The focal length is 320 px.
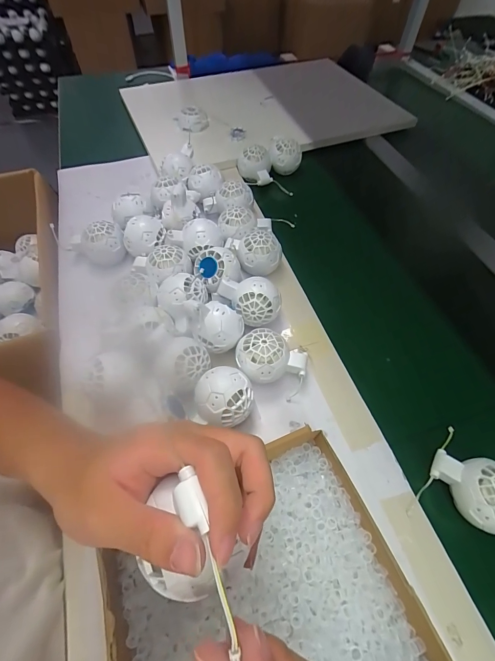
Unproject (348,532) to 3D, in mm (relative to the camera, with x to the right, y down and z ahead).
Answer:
(84, 168, 265)

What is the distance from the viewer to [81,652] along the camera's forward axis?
0.887ft

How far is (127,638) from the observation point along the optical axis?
0.235 meters

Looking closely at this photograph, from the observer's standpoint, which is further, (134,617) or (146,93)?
(146,93)

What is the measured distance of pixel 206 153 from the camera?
682 mm

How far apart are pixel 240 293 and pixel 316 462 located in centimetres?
20.9

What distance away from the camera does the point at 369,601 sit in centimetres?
24.4

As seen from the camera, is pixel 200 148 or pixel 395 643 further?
pixel 200 148

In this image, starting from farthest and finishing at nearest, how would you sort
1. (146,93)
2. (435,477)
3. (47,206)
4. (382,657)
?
(146,93) → (47,206) → (435,477) → (382,657)

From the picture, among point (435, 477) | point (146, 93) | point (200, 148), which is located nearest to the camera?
point (435, 477)

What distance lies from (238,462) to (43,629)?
0.731 feet

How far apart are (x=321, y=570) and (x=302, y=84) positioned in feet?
3.047

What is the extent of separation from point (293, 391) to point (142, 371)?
0.172 meters

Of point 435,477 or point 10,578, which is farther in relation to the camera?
point 435,477

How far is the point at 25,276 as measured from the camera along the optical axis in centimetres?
56.9

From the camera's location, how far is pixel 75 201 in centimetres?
57.5

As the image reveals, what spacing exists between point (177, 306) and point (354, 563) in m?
0.307

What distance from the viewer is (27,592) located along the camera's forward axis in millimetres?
247

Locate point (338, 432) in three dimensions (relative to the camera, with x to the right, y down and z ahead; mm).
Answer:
(101, 113, 355)

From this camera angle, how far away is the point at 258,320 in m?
0.397

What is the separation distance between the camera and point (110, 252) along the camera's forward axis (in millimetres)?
471

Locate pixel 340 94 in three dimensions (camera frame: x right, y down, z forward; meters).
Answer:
(0.231, -0.586, 0.791)

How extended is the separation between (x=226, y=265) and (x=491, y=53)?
0.976 metres
